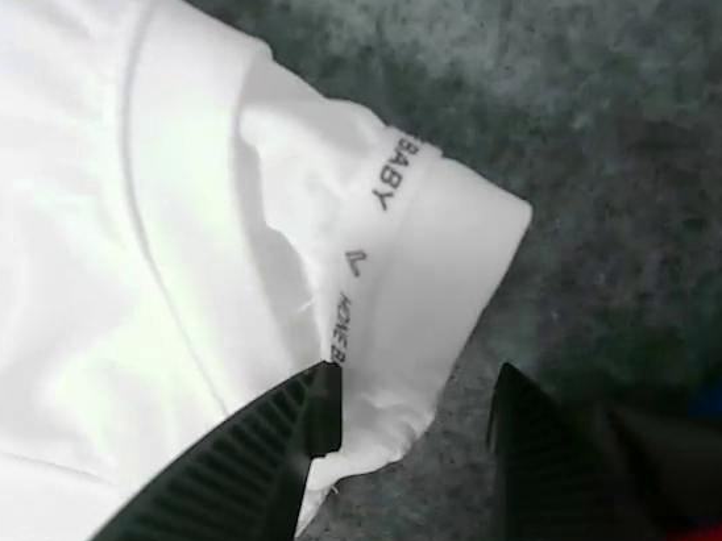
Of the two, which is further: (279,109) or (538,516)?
(279,109)

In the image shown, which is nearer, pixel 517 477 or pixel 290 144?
pixel 517 477

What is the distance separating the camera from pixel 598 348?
0.465 feet

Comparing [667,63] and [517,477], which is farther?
[667,63]

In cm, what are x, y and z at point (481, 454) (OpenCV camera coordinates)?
(3.2, 4.9, 15.7)

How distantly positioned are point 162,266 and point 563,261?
0.294ft

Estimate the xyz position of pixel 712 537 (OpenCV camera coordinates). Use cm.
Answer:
(6.1, 4.6, 10.3)

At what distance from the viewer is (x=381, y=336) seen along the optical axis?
5.15 inches

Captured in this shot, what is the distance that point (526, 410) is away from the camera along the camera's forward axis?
112 millimetres

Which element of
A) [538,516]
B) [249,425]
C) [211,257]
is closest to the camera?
[538,516]

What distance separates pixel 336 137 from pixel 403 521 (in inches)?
4.37

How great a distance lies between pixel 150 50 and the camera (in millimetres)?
122

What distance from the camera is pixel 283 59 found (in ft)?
0.393

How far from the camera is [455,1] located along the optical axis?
11.1cm

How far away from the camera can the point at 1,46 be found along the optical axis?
12.5 centimetres

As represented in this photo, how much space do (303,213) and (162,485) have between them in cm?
6.0

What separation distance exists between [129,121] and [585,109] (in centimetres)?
9.3

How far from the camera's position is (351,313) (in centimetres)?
12.9

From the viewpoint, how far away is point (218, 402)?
144 millimetres

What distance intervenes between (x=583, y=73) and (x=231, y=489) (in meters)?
0.098

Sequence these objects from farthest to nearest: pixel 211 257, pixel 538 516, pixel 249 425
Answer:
pixel 211 257, pixel 249 425, pixel 538 516

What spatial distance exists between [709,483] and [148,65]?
0.138 meters

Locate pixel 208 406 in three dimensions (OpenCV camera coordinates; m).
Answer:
(-0.037, 0.033, 0.145)
